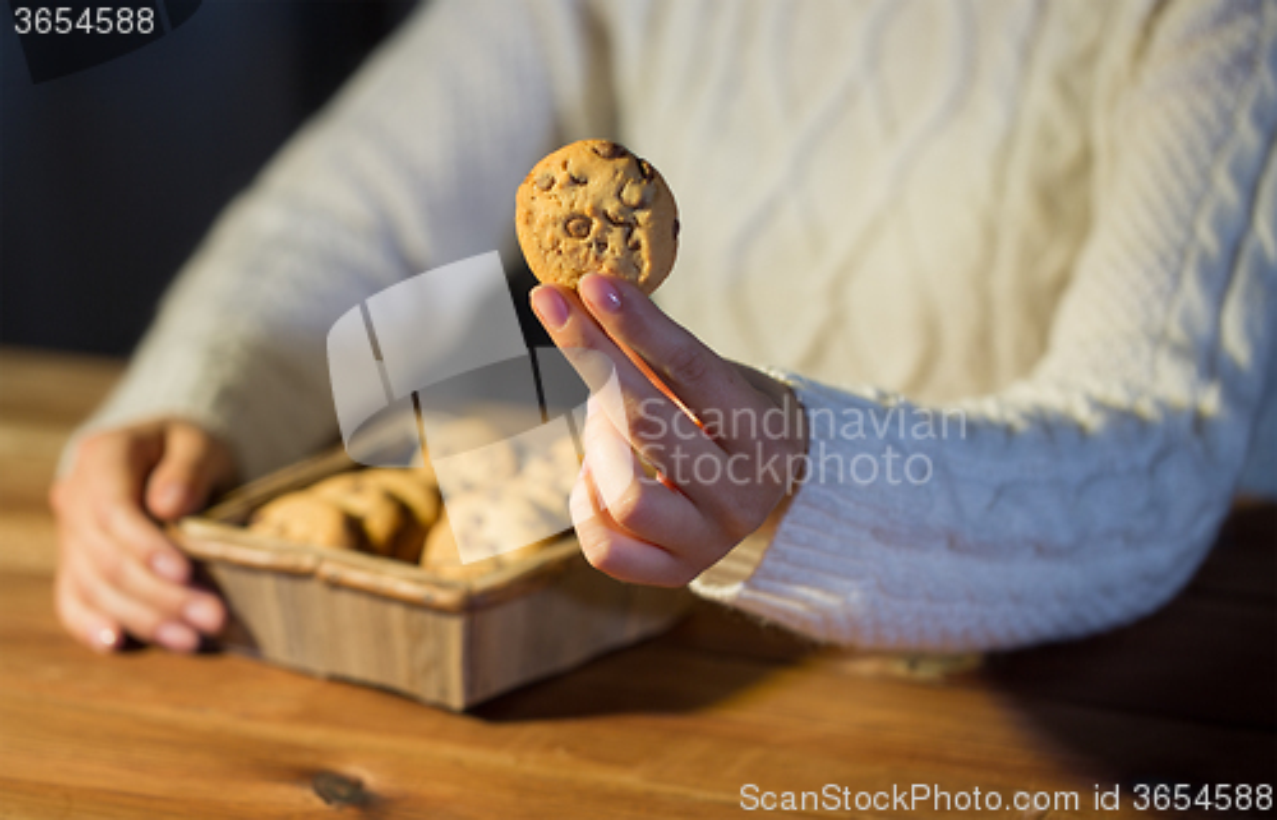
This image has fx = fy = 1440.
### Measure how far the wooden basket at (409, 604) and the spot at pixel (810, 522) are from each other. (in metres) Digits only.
0.185

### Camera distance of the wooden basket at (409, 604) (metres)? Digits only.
0.630

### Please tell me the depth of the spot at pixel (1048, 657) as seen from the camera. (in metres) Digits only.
0.716

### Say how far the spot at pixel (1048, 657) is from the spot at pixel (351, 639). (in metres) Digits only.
0.342

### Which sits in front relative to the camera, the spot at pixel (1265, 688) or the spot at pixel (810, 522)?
spot at pixel (810, 522)

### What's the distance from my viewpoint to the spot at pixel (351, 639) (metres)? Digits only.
0.658

